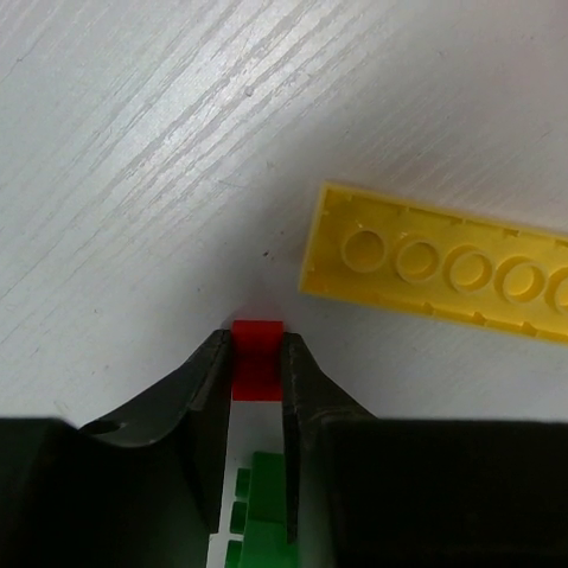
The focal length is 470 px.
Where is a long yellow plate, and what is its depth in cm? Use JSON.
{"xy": [473, 267], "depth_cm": 13.6}
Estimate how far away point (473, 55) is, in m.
0.126
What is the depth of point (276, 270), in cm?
14.5
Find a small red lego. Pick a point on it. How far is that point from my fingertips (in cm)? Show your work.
Where the fingertips would meet: pixel (257, 341), depth ≈ 14.9 cm
Small red lego: pixel (257, 356), depth ≈ 14.6 cm
Forward = object depth − fingertip depth = 14.6 − 14.9 = -0.3 cm
Right of the fingertips ≈ 0.0 cm
Down from the fingertips ≈ 0.4 cm
Straight-line distance = √(forward² + right² + down²) = √((-0.3)² + 0.0² + 0.4²) = 0.5 cm
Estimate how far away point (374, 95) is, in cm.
12.9
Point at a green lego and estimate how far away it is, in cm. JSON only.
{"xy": [260, 522], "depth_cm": 13.8}
